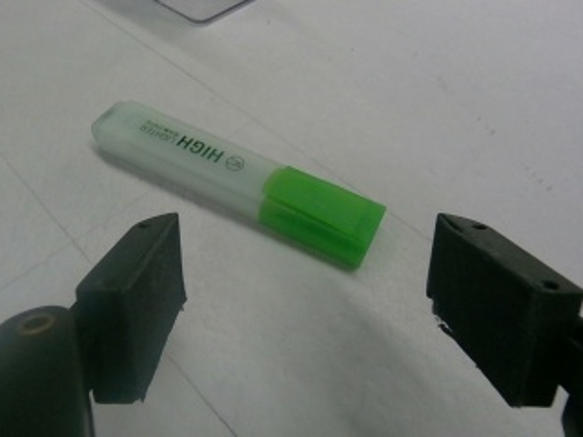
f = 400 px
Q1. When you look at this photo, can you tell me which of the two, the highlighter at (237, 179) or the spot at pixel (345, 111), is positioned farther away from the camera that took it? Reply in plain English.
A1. The spot at pixel (345, 111) is the more distant one.

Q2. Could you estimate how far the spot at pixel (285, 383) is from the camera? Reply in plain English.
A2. Estimated at 4.7 inches.

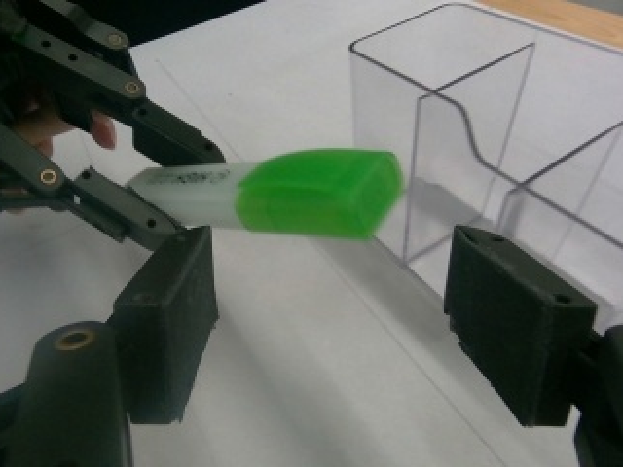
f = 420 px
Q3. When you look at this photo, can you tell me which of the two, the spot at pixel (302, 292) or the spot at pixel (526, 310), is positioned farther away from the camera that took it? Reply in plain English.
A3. The spot at pixel (302, 292) is the more distant one.

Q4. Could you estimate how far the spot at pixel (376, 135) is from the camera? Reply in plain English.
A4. Estimated at 7.2 inches.

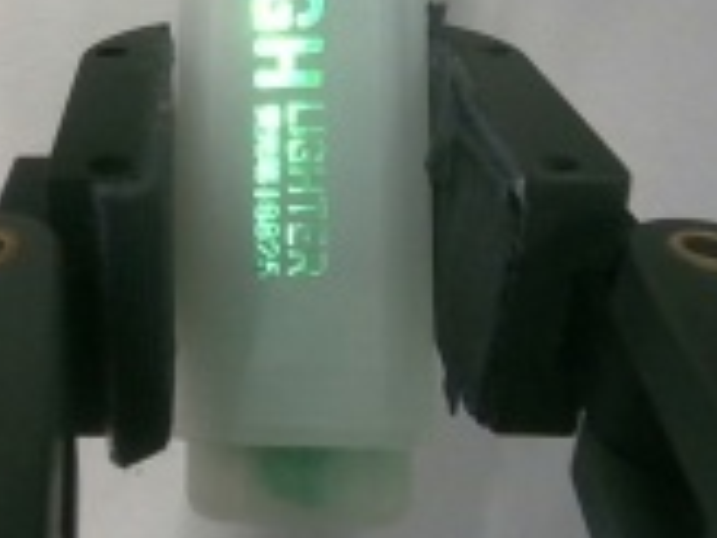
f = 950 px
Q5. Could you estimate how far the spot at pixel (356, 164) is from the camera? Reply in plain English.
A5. Estimated at 3.1 inches.

